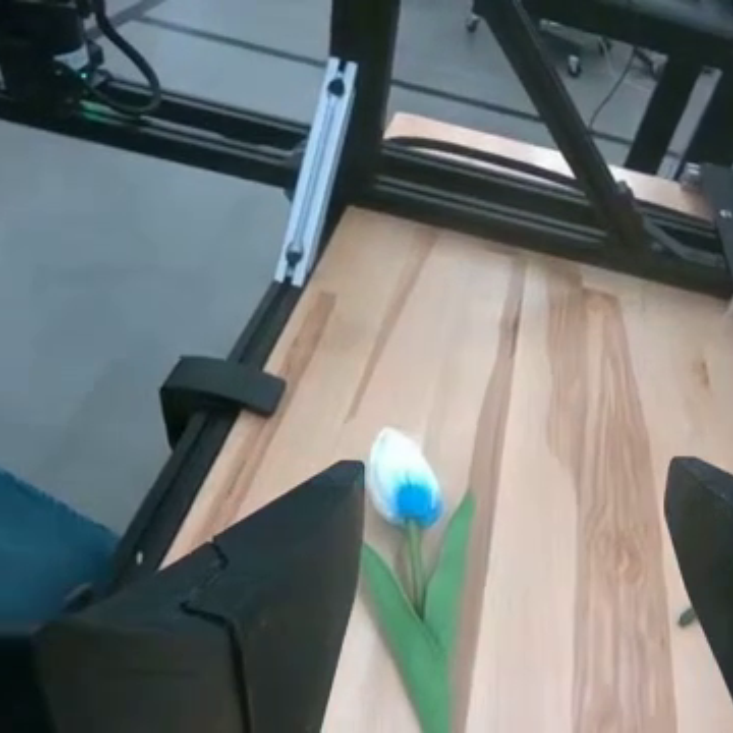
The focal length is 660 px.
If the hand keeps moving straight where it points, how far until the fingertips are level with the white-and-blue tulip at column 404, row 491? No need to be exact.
Approximately 17 cm
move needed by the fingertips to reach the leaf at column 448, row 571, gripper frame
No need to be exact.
Left 1 cm / down 14 cm / forward 16 cm
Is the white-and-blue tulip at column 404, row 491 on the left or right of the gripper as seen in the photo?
Left
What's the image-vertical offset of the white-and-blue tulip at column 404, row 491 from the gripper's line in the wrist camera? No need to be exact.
Down 10 cm
